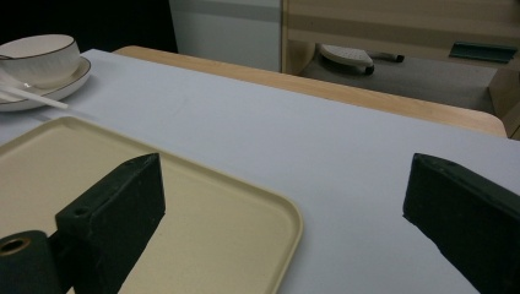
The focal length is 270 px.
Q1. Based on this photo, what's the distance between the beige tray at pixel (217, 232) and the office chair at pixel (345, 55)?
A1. 179.0 cm

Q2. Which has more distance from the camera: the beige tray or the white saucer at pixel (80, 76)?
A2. the white saucer

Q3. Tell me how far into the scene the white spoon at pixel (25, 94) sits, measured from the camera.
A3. 40.7 cm

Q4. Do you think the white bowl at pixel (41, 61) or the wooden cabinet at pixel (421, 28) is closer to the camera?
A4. the white bowl

